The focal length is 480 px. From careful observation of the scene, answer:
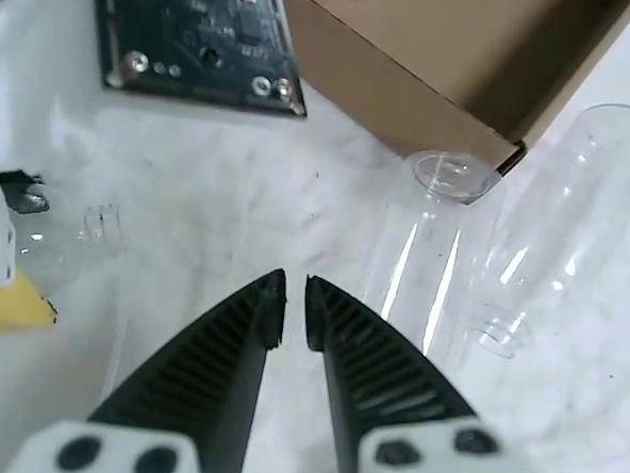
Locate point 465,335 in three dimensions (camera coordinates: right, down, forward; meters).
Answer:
(0.063, 0.041, 0.202)

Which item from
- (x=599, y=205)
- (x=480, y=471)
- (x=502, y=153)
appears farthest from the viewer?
(x=599, y=205)

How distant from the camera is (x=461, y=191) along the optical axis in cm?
19.4

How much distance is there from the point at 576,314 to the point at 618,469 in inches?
2.51

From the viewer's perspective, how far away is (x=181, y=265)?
0.652 ft

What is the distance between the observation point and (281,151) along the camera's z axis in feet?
0.727

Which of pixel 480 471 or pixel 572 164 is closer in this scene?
pixel 480 471

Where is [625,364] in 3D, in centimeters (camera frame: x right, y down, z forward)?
(13.6, 5.6, 21.1)

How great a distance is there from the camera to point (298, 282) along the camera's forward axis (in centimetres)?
20.3

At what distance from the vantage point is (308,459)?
0.182 m

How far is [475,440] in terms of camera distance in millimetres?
76

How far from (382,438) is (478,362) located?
13.7 cm

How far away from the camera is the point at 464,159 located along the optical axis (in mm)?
180

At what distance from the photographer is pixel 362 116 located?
21.6cm

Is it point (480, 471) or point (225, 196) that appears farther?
point (225, 196)

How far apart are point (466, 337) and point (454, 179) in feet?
0.217

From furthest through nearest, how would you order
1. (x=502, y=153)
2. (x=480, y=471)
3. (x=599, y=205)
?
(x=599, y=205) → (x=502, y=153) → (x=480, y=471)

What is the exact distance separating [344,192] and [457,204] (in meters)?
0.050

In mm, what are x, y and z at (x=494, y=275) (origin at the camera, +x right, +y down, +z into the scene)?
(79, 17, 212)

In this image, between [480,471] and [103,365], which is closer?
[480,471]

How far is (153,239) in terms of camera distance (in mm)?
201

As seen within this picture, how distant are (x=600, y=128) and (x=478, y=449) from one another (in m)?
0.233

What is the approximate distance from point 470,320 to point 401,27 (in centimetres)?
15.2
